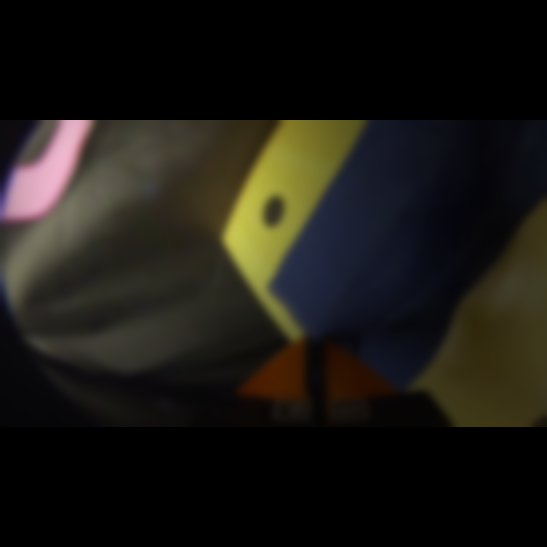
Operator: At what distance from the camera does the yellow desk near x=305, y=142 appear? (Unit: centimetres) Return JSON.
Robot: {"estimate_cm": 27.4}
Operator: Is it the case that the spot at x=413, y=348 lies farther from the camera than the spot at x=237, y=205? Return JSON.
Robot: {"estimate": false}
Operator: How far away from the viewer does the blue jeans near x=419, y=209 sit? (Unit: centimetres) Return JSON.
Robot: {"estimate_cm": 14.3}
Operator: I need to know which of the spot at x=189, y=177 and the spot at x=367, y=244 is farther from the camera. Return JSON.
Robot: {"estimate": "spot at x=189, y=177"}
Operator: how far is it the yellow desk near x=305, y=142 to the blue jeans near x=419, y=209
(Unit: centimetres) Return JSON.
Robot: {"estimate_cm": 22.9}
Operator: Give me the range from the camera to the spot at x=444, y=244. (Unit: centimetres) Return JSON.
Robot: {"estimate_cm": 13.1}
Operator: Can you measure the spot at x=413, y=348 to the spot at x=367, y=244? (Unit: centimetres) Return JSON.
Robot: {"estimate_cm": 12.8}
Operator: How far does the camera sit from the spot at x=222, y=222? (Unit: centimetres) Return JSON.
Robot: {"estimate_cm": 45.9}
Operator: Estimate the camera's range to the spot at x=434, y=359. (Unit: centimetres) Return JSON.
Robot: {"estimate_cm": 14.7}
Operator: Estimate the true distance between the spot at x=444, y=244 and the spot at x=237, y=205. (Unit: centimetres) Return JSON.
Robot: {"estimate_cm": 40.1}
